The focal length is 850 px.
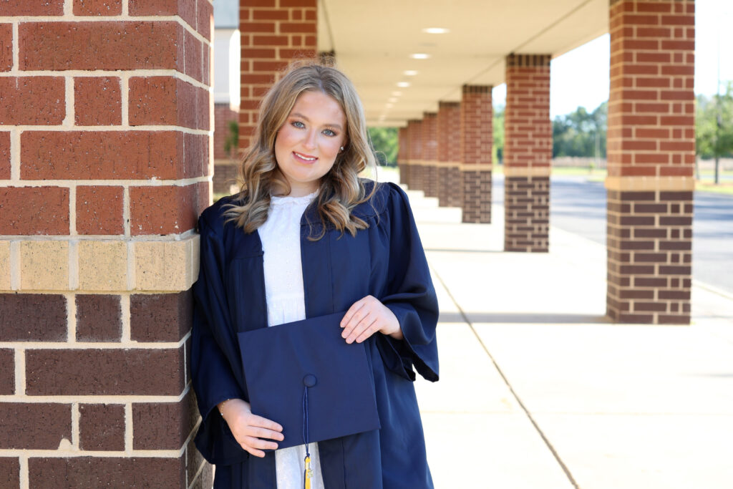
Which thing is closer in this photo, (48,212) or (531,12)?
(48,212)

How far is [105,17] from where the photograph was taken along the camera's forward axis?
1.95 m

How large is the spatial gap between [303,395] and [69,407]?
1.85ft

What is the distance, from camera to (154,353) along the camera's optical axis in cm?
205

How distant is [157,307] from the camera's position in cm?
202

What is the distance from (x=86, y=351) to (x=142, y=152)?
49 centimetres

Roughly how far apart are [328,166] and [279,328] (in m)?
0.46

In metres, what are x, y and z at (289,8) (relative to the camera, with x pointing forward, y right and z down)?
(7.53, -0.68, -2.08)

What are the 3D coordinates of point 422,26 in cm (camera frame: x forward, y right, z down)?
(1104, 73, -282)

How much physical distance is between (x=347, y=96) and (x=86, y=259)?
0.77m

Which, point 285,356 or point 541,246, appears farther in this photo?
point 541,246

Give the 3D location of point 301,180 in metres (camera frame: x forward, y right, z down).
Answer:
(2.23, -0.17, -0.17)

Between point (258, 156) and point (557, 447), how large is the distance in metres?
2.73

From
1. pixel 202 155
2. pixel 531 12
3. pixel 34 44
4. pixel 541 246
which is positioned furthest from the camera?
pixel 541 246

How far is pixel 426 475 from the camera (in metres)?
2.25

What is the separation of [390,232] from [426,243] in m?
13.0

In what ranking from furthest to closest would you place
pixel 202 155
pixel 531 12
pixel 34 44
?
pixel 531 12 → pixel 202 155 → pixel 34 44

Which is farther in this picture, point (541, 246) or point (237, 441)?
point (541, 246)

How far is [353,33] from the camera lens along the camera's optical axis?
11.7m

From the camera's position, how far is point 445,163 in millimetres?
25812

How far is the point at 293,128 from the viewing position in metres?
2.21

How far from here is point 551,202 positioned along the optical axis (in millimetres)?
31656

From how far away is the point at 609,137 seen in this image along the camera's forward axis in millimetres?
8312
